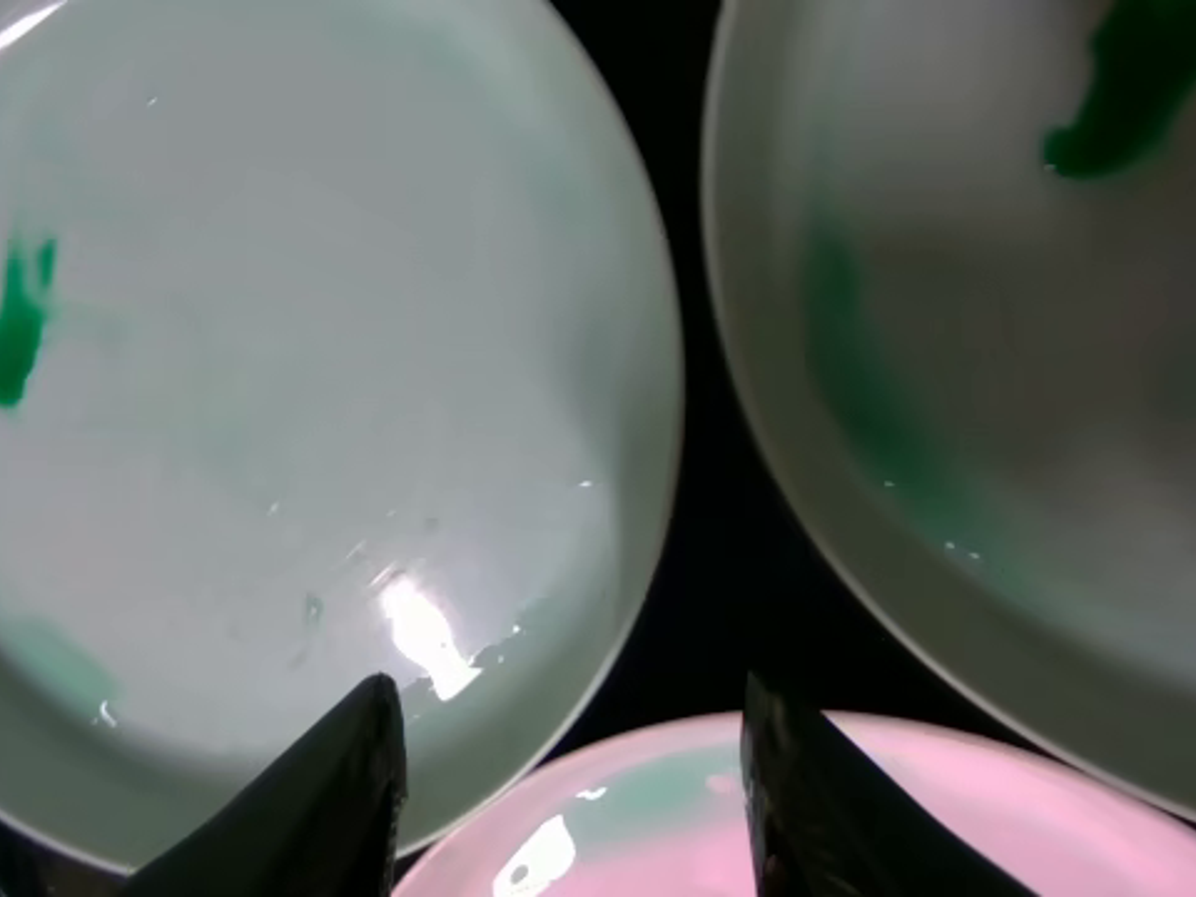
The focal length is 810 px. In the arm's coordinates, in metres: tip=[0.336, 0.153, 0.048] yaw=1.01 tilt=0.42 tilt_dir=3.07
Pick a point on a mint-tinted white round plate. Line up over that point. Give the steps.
Mint-tinted white round plate: at (225, 350)
Where the gripper would land: (609, 638)
Offset right in the image ≈ -0.078 m
Offset up in the image ≈ 0.049 m
Image right, in the arm's axes = (cos(yaw), sin(yaw)) = (cos(1.01), sin(1.01)) = (0.532, 0.847)
Image up, in the arm's axes = (-sin(yaw), cos(yaw)) = (-0.847, 0.532)
Move = offset right × image right + offset up × image up = -0.078 × (0.532, 0.847) + 0.049 × (-0.847, 0.532) = (-0.083, -0.040) m
Target = tip + move = (0.336, 0.153) + (-0.083, -0.040) = (0.253, 0.113) m
Length of the move = √((-0.083)² + (-0.040)²) = 0.092 m
Lined up to begin with (within 0.02 m)? 0.092 ≥ 0.02, so no
